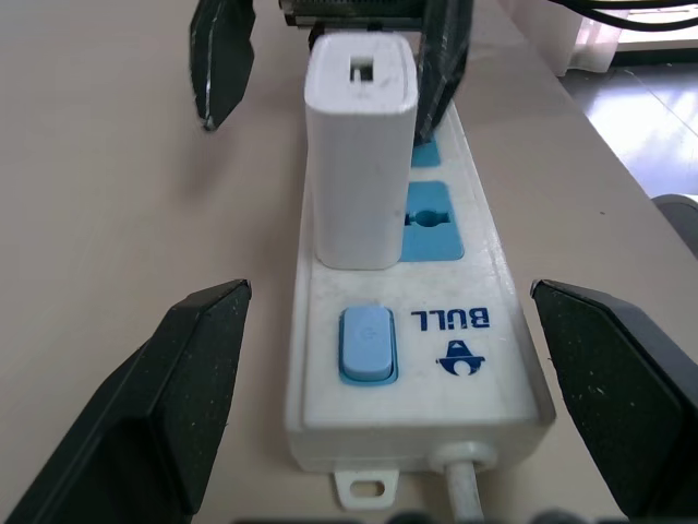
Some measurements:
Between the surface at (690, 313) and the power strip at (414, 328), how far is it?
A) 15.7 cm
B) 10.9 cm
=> B
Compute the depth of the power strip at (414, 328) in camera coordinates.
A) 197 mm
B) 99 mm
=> B
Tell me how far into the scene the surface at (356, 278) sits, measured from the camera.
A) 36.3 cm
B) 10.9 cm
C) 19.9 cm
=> B
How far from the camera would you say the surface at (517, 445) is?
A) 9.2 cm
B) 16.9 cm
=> A
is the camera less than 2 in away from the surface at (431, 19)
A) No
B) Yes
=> A
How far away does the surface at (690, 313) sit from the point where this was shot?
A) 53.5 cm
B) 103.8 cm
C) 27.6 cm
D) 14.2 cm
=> D
